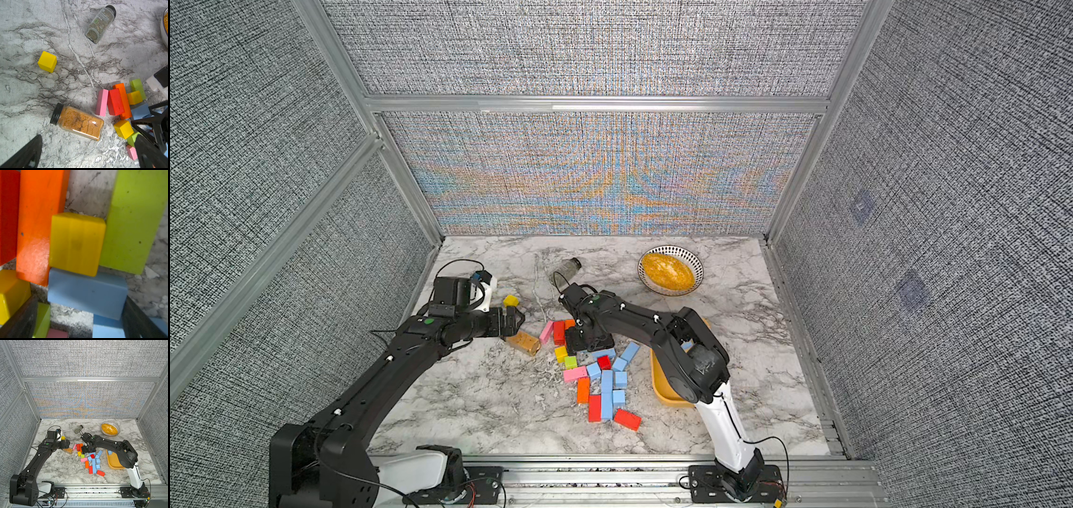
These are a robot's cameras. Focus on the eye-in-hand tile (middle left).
Measure the sideways offset of the blue bar at (87,293) from the jaws. Right by 0.006 meters.
what in-plane offset gets the end effector aligned with the yellow block at (77,242) in the wrist cam view Left by 0.002 meters / up by 0.059 meters.
Where does the blue bar at (87,293) lie vertically with respect to the gripper's line of approach, according to the wrist camera? Up by 0.015 meters.
